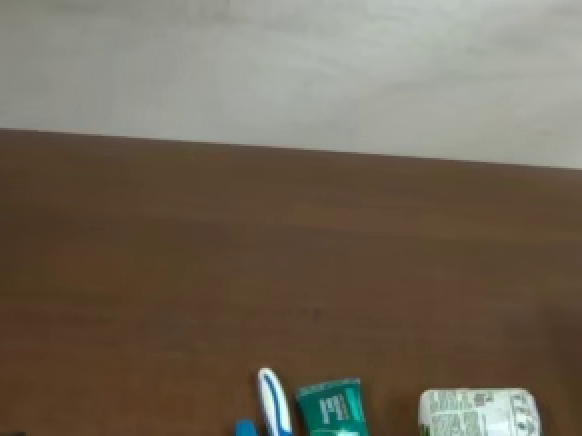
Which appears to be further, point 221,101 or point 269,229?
point 221,101

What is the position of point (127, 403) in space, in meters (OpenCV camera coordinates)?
(-0.083, 0.095, 0.342)

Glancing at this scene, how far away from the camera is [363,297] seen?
1.391ft

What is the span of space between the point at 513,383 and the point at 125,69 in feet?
1.513

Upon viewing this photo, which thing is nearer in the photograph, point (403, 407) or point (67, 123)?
point (403, 407)

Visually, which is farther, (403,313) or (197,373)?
(403,313)

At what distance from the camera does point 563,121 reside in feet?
1.926

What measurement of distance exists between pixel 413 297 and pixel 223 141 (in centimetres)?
30.2

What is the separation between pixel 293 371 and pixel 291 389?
1.5 centimetres

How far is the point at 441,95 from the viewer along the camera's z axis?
59.4 cm

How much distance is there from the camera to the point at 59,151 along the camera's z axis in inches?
25.11

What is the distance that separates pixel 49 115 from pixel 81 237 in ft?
0.750

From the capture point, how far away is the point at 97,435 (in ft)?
1.062

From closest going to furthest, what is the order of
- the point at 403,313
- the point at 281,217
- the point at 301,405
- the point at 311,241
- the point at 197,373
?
the point at 301,405, the point at 197,373, the point at 403,313, the point at 311,241, the point at 281,217

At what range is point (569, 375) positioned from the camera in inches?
13.91

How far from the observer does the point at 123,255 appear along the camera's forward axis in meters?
0.472

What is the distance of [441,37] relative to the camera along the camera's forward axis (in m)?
0.569

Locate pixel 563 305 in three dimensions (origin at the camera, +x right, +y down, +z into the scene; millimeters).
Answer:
(180, 58, 412)

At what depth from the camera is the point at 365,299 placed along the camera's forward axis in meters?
0.422

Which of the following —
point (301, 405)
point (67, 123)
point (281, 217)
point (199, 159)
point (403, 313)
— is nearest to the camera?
point (301, 405)

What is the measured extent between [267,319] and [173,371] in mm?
68

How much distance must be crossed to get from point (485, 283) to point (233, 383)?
0.617ft

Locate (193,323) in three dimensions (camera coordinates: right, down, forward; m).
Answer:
(-0.058, 0.064, 0.401)
